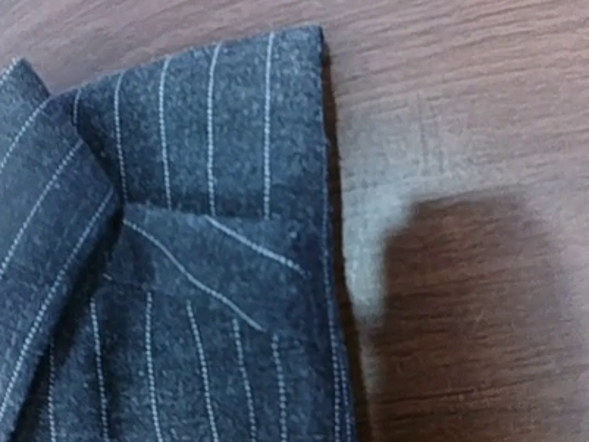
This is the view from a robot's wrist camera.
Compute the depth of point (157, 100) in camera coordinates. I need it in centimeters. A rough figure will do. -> 10cm
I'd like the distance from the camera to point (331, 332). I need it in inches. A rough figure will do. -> 3in
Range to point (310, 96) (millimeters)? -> 92mm
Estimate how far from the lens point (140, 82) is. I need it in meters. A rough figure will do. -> 0.10m
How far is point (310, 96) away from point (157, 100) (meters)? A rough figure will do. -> 0.03m
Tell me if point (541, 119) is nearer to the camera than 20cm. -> Yes
